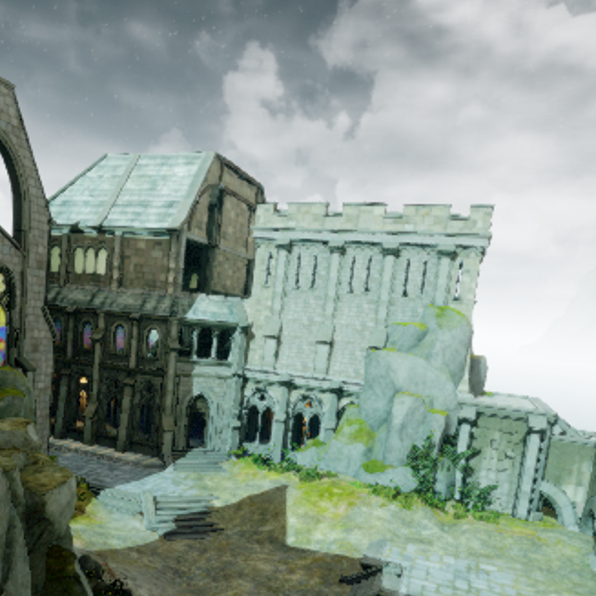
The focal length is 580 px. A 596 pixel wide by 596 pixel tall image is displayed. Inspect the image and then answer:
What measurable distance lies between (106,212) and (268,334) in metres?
14.0

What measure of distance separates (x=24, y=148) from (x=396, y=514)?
88.2ft

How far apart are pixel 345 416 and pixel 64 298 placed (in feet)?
67.4

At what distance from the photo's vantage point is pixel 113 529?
2522cm

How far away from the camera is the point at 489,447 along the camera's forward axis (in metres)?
34.1

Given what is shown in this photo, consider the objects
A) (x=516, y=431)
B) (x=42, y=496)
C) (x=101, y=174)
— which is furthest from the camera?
(x=101, y=174)

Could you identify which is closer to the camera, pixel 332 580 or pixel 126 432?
pixel 332 580

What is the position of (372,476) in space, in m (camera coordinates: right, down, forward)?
(4.14, 10.24, 32.92)

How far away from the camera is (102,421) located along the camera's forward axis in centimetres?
3698

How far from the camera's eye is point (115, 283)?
38.6m

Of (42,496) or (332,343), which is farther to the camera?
(332,343)

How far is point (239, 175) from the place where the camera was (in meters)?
46.4

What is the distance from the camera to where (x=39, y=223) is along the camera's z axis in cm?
3136

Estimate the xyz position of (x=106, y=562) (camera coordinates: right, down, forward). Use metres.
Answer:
(-7.59, 10.51, 21.06)

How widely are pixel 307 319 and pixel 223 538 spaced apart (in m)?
15.7

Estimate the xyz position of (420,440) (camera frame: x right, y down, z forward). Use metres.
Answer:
(6.64, 8.09, 33.10)

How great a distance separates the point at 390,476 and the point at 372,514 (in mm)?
4195

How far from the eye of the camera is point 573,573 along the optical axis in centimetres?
2636

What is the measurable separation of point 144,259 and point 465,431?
22406mm

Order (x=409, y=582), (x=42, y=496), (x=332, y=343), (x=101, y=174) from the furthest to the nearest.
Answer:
(x=101, y=174), (x=332, y=343), (x=409, y=582), (x=42, y=496)

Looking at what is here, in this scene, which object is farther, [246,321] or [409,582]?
[246,321]

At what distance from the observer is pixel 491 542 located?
28.4m

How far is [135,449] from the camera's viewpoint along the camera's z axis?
36089mm
